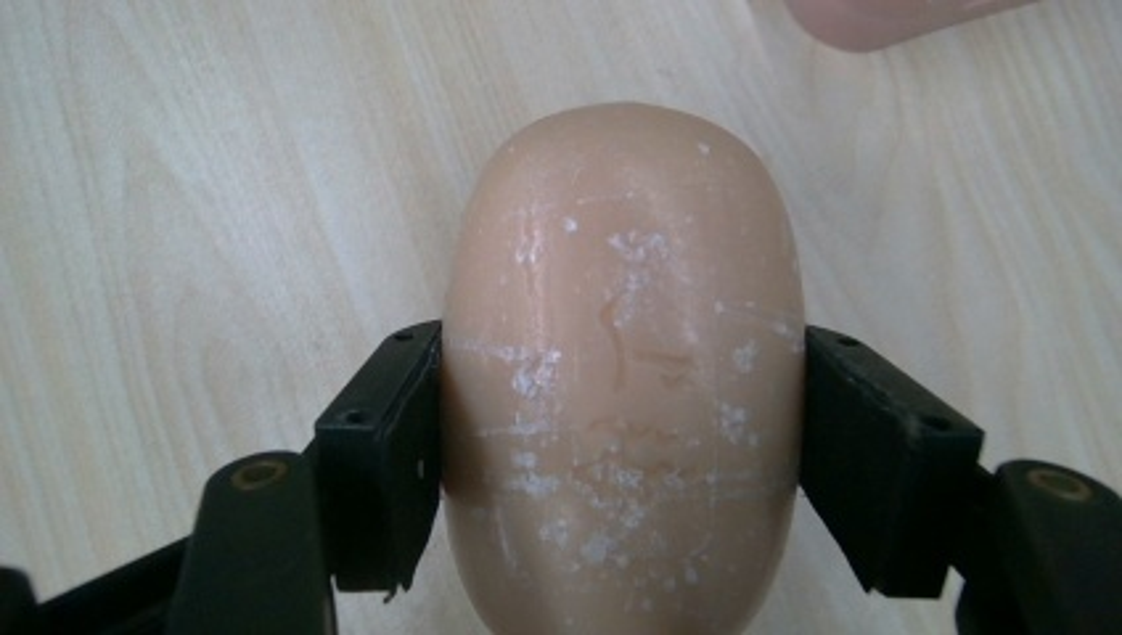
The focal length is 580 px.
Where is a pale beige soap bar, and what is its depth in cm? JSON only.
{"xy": [620, 379], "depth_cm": 7.2}
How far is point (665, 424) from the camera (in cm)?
7.2
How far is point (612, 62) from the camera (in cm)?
15.0
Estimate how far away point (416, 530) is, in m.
0.076
